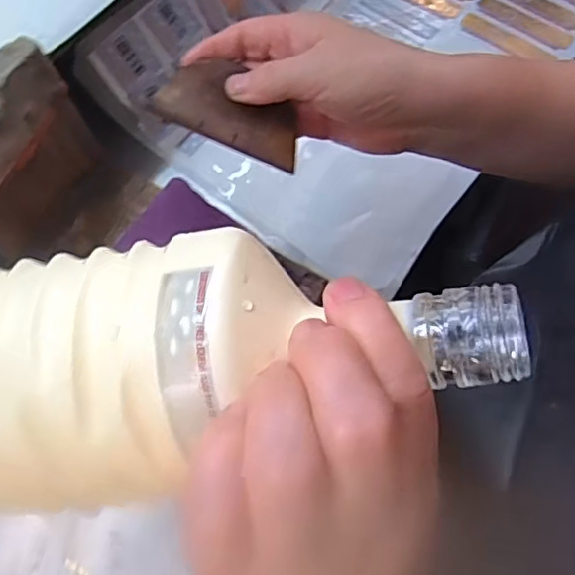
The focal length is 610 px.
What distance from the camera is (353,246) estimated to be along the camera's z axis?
48.7 centimetres

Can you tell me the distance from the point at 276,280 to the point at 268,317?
0.056 feet

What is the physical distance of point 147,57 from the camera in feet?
1.65

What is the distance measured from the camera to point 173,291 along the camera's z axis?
0.651ft

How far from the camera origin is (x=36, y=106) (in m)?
0.41

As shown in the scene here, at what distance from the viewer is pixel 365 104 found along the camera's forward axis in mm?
327

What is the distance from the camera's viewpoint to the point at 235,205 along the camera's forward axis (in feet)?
1.66

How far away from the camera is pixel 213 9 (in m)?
0.53

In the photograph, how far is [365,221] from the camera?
484 mm

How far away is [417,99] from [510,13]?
12.46 inches

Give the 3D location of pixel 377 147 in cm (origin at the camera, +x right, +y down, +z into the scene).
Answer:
(5.4, -8.5, 36.4)

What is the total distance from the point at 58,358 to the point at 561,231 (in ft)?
0.83

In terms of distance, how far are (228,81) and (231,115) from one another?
20 millimetres

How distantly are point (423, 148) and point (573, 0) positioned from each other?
1.111ft

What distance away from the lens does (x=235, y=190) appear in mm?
501

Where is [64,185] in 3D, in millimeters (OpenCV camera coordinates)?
(-172, -80, 465)

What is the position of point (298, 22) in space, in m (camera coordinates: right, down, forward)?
(0.006, -0.152, 0.342)

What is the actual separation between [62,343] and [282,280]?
0.255 feet
